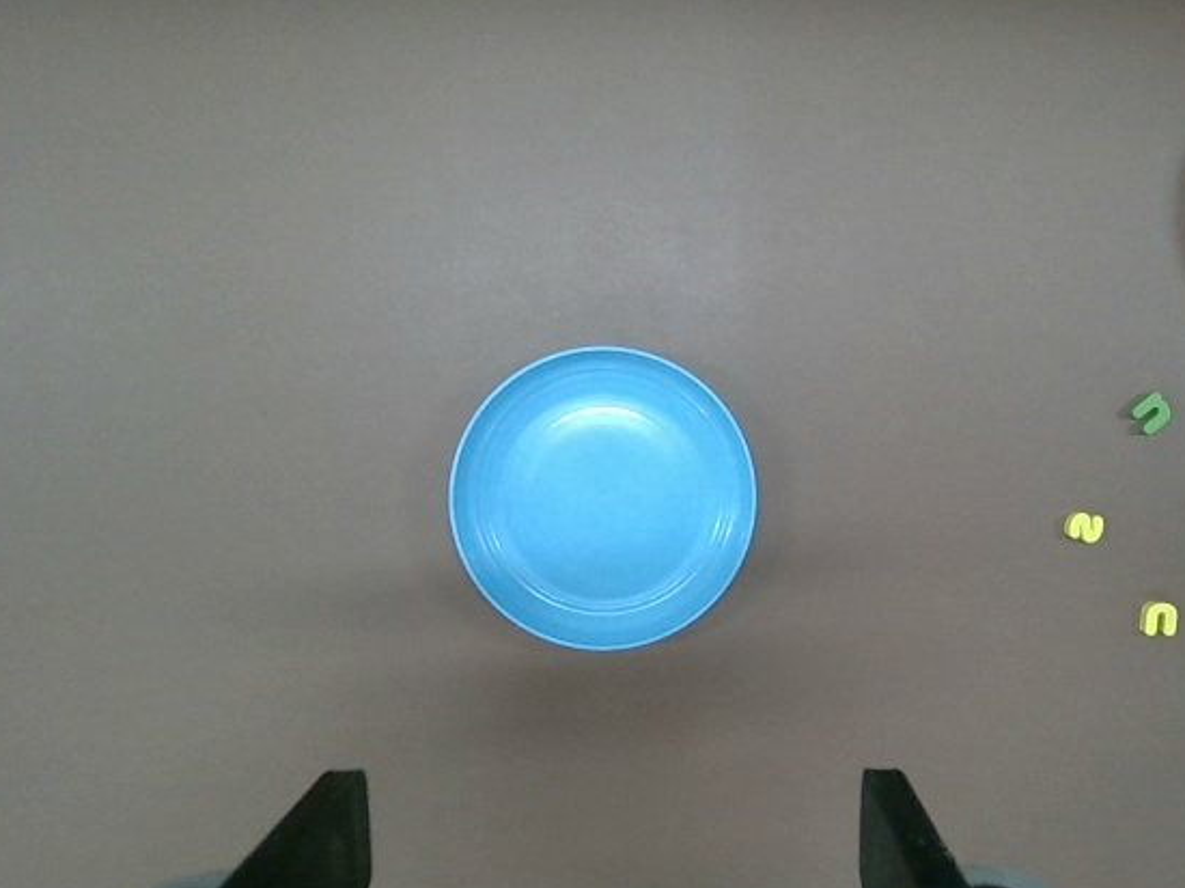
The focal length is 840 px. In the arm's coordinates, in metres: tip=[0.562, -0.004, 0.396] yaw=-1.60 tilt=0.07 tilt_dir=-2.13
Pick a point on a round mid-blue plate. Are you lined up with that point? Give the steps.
Round mid-blue plate: pixel (604, 468)
Spot straight below the gripper: (617, 493)
Error right in the image ~ -0.008 m
Error up in the image ~ 0.017 m
Image right, in the arm's axes = (cos(yaw), sin(yaw)) = (cos(-1.60), sin(-1.60)) = (-0.029, -1.000)
Image up, in the arm's axes = (-sin(yaw), cos(yaw)) = (1.000, -0.029)
Move = error right * image right + error up * image up = -0.008 * (-0.029, -1.000) + 0.017 * (1.000, -0.029) = (0.017, 0.008) m
Target = tip + move = (0.562, -0.004) + (0.017, 0.008) = (0.579, 0.004) m
Length of the move = sqrt(0.017**2 + 0.008**2) = 0.019 m
Lined up (within 0.02 m)? 0.019 < 0.02, so yes
